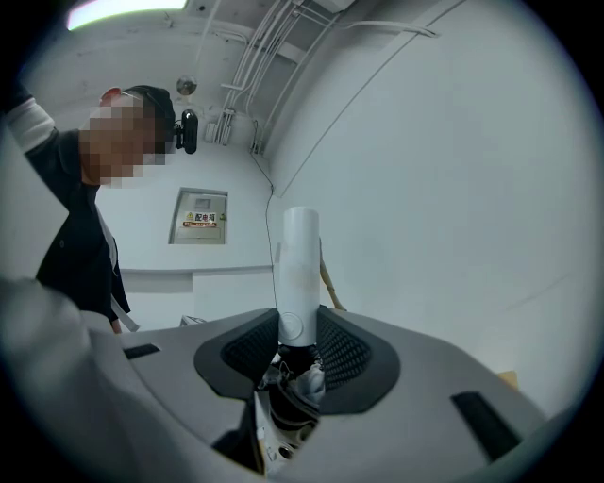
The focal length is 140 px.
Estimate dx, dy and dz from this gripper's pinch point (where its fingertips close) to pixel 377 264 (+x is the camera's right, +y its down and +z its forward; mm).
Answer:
(336, 54, 469)

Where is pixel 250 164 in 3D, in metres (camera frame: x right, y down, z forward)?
(-0.646, -0.940, 1.595)

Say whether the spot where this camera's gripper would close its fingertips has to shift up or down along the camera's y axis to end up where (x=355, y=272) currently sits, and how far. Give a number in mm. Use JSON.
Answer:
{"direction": "down", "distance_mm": 107}

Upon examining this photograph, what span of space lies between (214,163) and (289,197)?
3.271 feet

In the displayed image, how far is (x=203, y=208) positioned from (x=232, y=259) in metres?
0.578

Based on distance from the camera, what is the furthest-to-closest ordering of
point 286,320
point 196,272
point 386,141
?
point 196,272, point 386,141, point 286,320

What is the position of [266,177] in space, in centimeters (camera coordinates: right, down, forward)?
(-43.7, -75.8, 162.5)

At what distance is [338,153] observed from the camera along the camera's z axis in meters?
0.772

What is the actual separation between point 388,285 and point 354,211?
38.2 cm

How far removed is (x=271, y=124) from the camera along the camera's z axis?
1.444 meters

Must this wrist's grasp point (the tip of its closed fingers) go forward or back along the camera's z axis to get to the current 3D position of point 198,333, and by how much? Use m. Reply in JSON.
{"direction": "back", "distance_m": 0.050}

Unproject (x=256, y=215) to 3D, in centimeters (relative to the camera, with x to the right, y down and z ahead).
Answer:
(-45.5, -24.2, 135.3)

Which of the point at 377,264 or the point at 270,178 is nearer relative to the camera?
the point at 377,264

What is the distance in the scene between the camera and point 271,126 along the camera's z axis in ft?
4.806

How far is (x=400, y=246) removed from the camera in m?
0.492

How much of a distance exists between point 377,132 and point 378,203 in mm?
358

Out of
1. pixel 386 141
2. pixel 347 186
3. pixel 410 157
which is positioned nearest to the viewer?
pixel 410 157

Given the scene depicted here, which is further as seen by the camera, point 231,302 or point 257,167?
point 257,167

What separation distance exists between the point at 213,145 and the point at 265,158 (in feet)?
2.312

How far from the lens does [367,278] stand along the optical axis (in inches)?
24.20

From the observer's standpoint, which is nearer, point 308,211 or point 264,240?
point 308,211

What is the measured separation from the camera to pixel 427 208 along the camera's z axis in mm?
404

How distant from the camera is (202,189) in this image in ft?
3.859

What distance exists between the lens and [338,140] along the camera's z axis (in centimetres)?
76.2

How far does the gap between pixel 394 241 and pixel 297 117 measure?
1440 millimetres

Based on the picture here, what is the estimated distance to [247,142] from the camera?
5.270 feet

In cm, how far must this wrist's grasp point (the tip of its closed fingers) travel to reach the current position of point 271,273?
121.1
